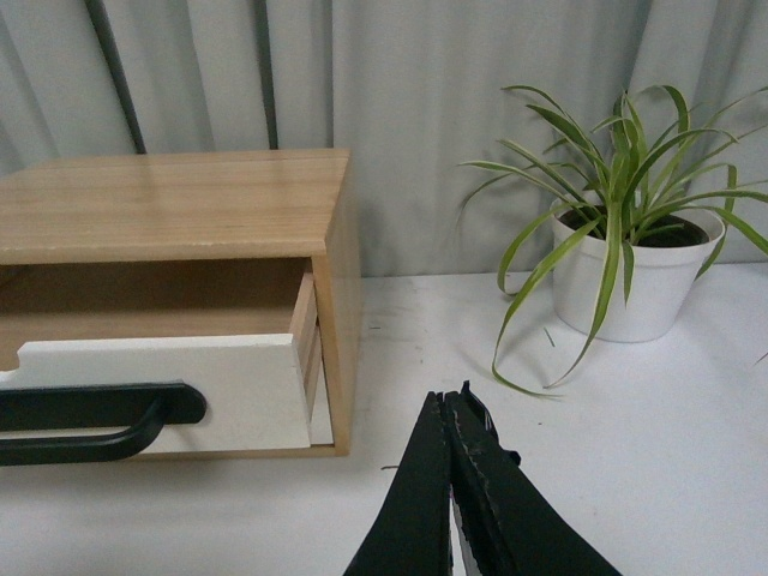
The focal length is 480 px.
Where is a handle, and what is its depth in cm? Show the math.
Position in the image: (90, 420)
Edge pixels: (101, 386), (105, 461)
Size in pixels = √((105 − 101)² + (461 − 386)²) = 75 px
Real size ≈ 4.0 cm
Depth = focal length × real size ÷ size in pixels = 480 × 4.0 ÷ 75 = 25.6 cm
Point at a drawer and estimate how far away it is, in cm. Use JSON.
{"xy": [229, 378], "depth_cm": 25.3}
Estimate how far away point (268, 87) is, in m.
0.559
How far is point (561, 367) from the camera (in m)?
0.531
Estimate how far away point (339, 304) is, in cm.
37.7
